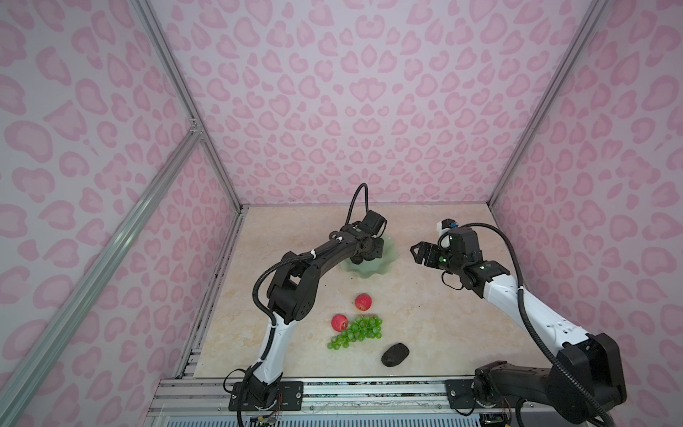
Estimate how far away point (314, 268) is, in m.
0.566
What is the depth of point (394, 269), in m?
1.016
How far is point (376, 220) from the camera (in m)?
0.795
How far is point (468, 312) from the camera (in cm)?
90.8
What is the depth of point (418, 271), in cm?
101.1
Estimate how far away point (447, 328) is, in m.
0.873
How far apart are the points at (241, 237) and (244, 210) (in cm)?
17.1
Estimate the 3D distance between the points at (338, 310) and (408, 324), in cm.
23.9
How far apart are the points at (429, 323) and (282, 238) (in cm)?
65.5
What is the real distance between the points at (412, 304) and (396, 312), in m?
0.065
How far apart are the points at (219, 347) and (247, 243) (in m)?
0.407
